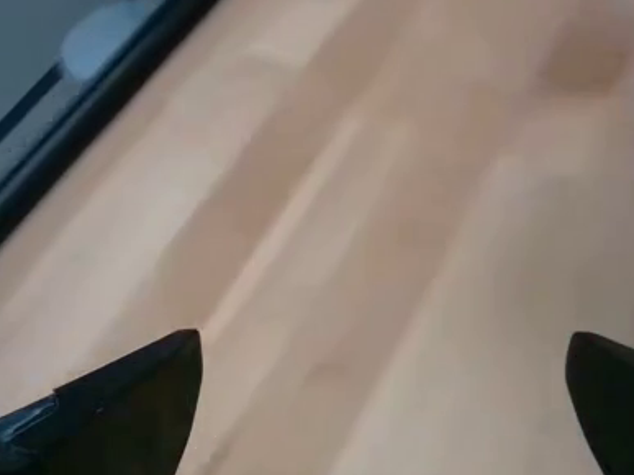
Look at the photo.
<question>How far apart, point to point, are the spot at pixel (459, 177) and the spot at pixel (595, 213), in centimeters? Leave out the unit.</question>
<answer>7.3</answer>
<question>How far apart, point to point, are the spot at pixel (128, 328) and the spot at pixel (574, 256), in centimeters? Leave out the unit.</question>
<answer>23.2</answer>
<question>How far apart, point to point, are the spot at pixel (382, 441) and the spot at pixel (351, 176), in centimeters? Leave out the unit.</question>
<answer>14.9</answer>
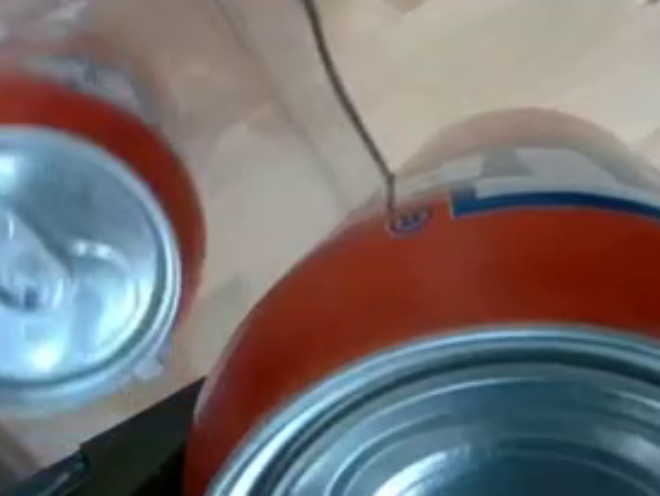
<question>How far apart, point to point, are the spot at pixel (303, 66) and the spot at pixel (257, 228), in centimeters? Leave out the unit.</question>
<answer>6.1</answer>
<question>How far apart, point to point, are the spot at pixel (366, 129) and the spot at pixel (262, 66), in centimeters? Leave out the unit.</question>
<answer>4.4</answer>
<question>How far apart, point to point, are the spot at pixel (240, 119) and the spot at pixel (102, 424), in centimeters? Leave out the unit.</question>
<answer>12.6</answer>
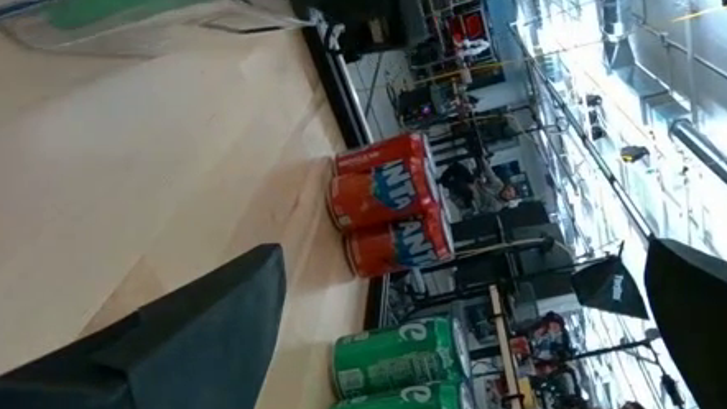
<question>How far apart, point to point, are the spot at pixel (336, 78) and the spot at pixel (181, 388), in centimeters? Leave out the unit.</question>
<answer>77.0</answer>
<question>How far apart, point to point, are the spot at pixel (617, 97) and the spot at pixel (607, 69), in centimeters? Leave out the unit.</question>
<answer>28.2</answer>
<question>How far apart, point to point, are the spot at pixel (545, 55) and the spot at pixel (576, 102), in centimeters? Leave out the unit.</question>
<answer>55.1</answer>
